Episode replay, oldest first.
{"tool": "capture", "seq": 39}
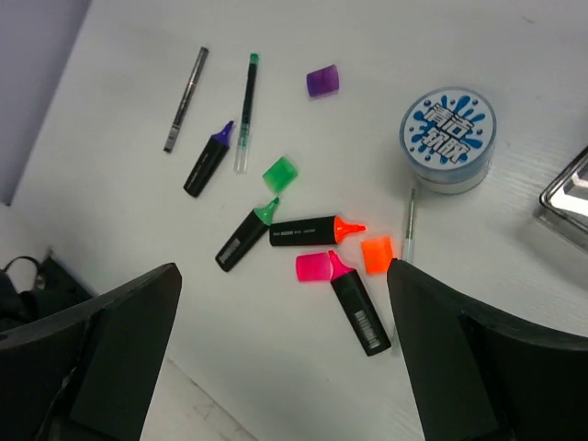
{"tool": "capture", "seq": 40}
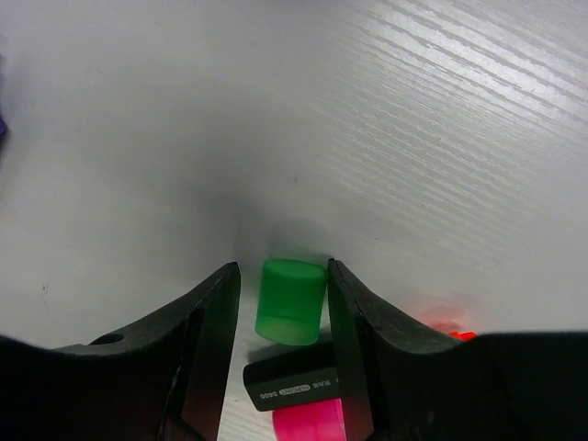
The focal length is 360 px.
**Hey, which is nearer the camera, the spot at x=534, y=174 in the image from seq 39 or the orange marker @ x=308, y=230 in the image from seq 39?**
the spot at x=534, y=174 in the image from seq 39

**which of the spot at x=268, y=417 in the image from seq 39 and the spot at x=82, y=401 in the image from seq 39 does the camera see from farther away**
the spot at x=268, y=417 in the image from seq 39

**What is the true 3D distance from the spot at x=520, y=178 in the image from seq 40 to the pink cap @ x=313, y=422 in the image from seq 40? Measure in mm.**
131 millimetres

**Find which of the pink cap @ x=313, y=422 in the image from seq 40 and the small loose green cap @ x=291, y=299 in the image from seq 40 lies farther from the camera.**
the pink cap

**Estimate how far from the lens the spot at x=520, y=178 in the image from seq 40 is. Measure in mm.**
133 millimetres

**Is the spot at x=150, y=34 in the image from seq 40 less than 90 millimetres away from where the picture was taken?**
no

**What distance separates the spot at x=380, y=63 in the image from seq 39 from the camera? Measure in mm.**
352 millimetres

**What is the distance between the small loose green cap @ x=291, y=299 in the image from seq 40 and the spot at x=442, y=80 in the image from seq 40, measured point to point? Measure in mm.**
94 millimetres

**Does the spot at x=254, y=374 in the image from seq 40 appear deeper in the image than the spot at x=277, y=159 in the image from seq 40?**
yes

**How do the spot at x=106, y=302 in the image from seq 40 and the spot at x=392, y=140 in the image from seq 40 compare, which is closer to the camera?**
the spot at x=392, y=140 in the image from seq 40

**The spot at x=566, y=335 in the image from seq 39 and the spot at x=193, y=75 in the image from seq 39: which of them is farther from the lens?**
the spot at x=193, y=75 in the image from seq 39

